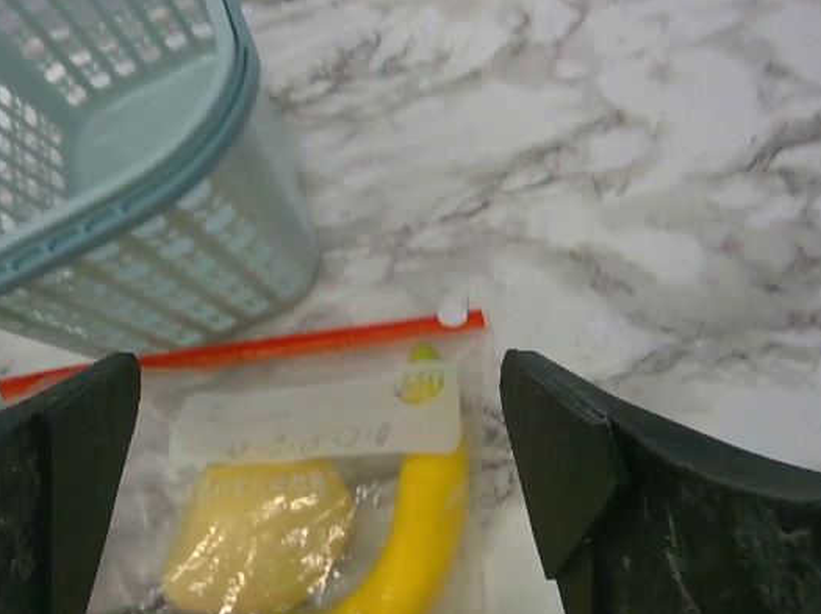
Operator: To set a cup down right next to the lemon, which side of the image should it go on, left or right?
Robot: Left.
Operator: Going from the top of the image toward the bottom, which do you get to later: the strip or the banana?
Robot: The banana.
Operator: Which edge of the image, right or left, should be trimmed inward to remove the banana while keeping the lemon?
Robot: Right.
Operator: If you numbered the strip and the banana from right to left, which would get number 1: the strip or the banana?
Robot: The banana.
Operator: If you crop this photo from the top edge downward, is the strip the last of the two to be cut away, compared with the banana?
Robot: No.
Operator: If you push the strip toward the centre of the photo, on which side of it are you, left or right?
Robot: Left.
